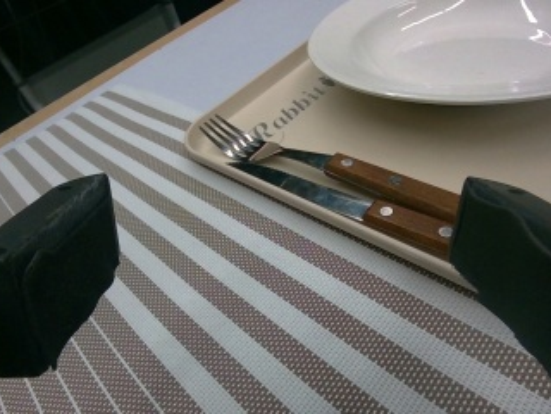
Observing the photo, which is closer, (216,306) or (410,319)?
(410,319)

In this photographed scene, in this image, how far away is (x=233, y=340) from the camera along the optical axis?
0.532 ft

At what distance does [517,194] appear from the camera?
0.086 meters

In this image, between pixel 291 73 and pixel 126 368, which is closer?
pixel 126 368

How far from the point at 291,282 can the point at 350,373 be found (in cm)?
4.9

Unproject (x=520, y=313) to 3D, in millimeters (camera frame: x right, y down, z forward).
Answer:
(50, 21, 78)

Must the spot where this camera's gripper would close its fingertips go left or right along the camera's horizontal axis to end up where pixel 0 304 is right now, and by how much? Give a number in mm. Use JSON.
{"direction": "left", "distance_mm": 50}

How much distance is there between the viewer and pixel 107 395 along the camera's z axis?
0.154 m

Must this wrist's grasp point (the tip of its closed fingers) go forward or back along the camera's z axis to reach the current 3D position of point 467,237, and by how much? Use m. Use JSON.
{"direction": "back", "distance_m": 0.022}

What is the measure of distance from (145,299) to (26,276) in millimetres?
133

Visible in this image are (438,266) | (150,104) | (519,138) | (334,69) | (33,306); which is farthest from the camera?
(150,104)

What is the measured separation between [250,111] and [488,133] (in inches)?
6.41

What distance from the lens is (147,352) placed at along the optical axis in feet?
0.543

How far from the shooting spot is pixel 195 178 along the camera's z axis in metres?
0.251

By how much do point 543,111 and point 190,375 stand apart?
0.235m

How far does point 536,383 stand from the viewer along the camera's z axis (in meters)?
0.129

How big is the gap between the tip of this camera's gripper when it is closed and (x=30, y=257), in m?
0.068

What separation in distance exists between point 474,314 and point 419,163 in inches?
3.58

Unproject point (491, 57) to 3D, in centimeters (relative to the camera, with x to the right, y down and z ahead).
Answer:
(15.3, -10.6, 27.1)

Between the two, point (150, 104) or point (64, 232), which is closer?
point (64, 232)

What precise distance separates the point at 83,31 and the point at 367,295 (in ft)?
6.061

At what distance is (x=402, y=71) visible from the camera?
28.4 cm

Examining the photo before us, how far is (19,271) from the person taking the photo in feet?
0.197

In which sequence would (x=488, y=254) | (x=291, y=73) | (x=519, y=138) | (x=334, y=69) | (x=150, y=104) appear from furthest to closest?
1. (x=150, y=104)
2. (x=291, y=73)
3. (x=334, y=69)
4. (x=519, y=138)
5. (x=488, y=254)

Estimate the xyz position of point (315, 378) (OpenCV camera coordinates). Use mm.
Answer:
(15, 66, 144)

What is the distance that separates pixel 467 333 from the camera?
0.473 ft

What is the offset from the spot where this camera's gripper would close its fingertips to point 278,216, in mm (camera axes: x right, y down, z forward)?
(-3, 3, 97)
